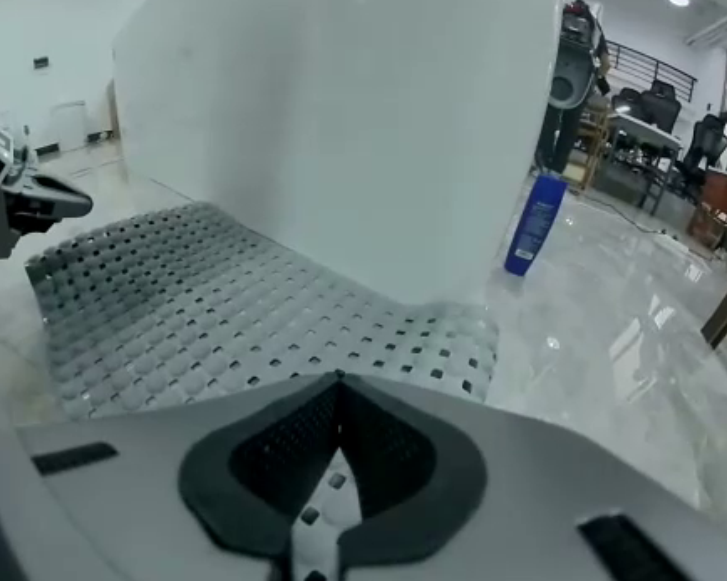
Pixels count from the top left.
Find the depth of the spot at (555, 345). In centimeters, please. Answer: It's about 30.5 cm away.
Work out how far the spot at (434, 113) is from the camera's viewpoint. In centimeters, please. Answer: 21.0 cm, roughly.
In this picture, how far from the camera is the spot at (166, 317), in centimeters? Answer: Close to 24.8 cm.
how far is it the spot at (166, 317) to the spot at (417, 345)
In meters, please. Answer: Somewhere around 0.282 m.
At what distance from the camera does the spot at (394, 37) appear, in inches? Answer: Roughly 7.1 in.
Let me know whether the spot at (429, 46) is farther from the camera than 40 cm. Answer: No.
